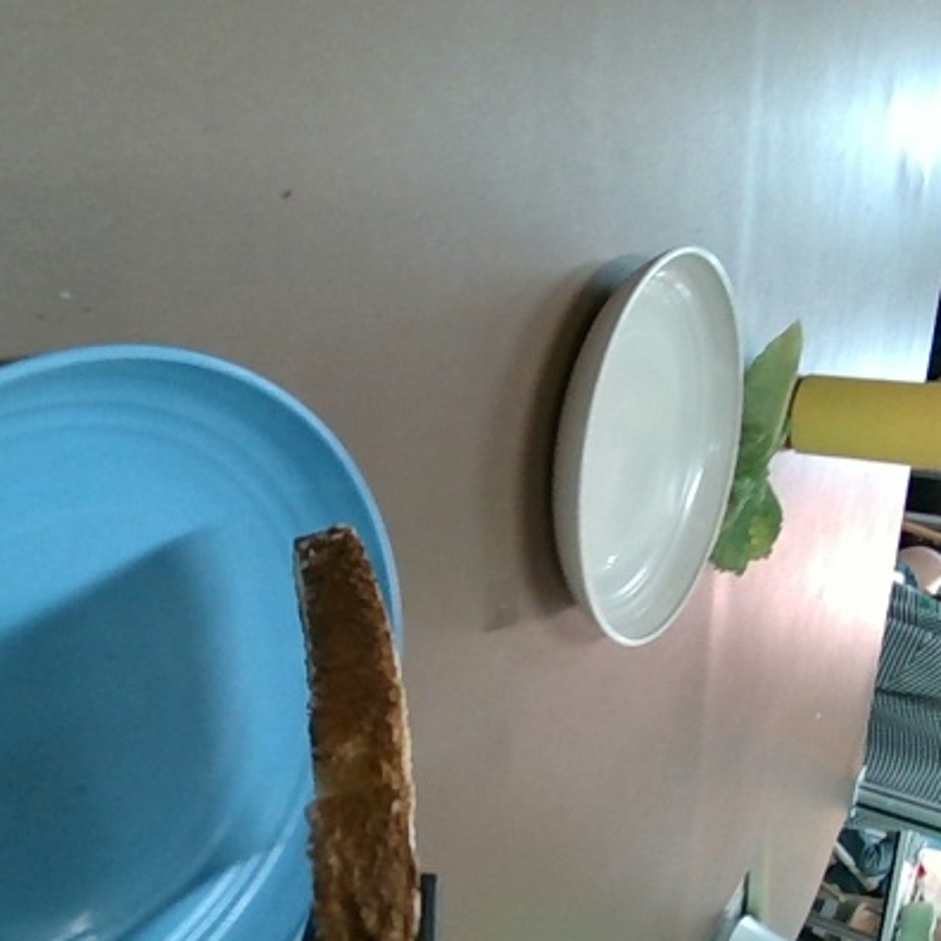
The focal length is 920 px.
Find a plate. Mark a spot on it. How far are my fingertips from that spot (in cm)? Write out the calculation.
Where the fingertips would meet: at (379, 928), depth ≈ 16.4 cm
Plate: at (649, 428), depth ≈ 49.9 cm
Ahead = object depth - fingertip depth = 49.9 - 16.4 = 33.5 cm
Right of the fingertips ≈ 12.5 cm
Down from the fingertips ≈ -14.4 cm
Straight-line distance = √(ahead² + right² + down²) = √(33.5² + 12.5² + (-14.4)²) = 38.5 cm
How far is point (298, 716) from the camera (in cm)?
30.0
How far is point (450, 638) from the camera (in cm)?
38.5
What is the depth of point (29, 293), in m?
0.210
